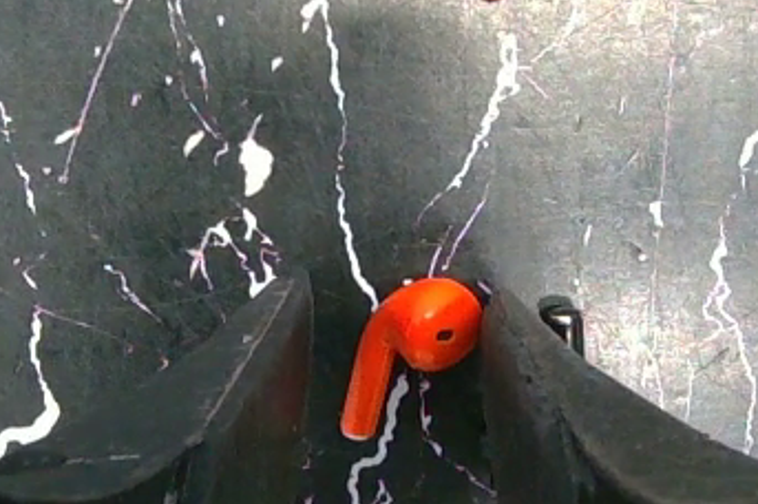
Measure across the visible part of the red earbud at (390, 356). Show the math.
Real size ≈ 2.8 cm
Edge pixels: (347, 394), (470, 289)
Size in the image = √((470 − 347)² + (394 − 289)²) = 162 px
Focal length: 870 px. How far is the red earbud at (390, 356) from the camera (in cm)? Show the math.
Depth = focal length × real size ÷ size in the image = 870 × 2.8 ÷ 162 = 15.0 cm
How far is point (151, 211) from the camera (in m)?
0.148
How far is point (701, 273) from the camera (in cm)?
15.1
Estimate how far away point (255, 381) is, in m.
0.099
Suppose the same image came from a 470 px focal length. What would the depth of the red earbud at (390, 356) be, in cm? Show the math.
Depth = focal length × real size ÷ size in the image = 470 × 2.8 ÷ 162 = 8.1 cm
